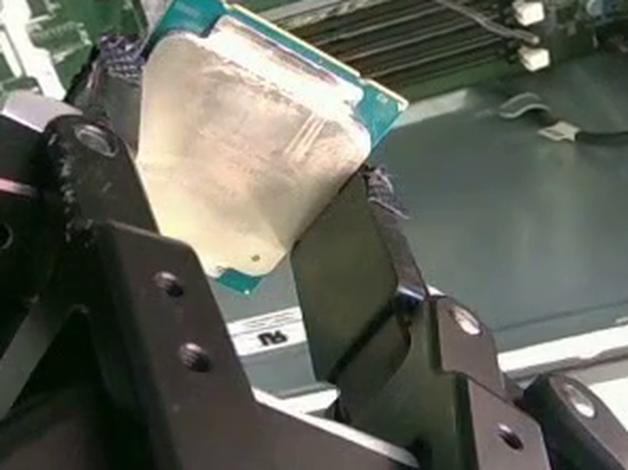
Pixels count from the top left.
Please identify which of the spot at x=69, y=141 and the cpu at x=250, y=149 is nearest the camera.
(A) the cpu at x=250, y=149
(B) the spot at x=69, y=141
(B)
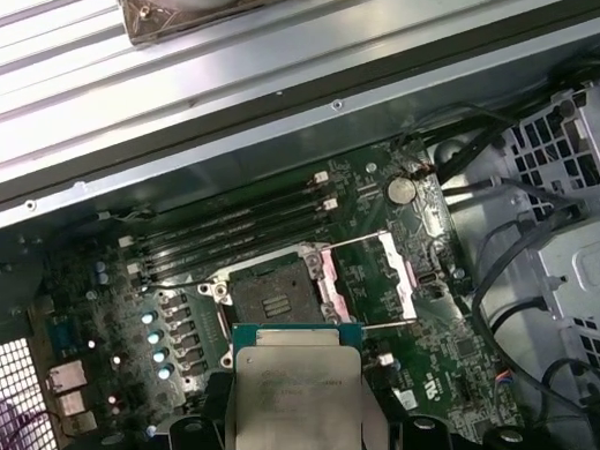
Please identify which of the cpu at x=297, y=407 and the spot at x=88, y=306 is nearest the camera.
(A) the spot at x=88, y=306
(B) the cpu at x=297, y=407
(B)
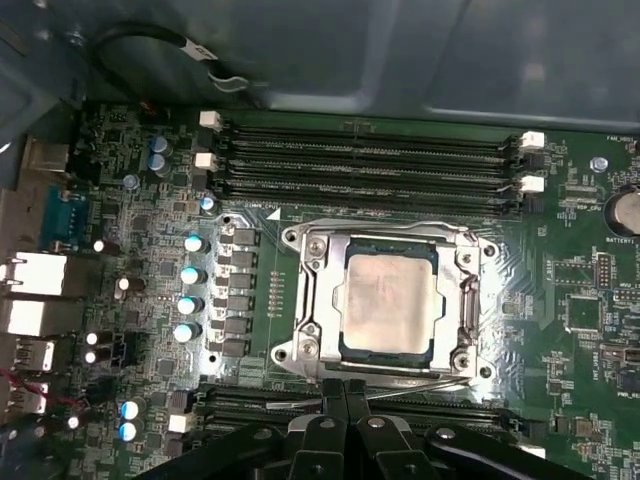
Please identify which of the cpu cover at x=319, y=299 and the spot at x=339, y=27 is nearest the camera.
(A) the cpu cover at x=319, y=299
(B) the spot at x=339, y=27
(B)
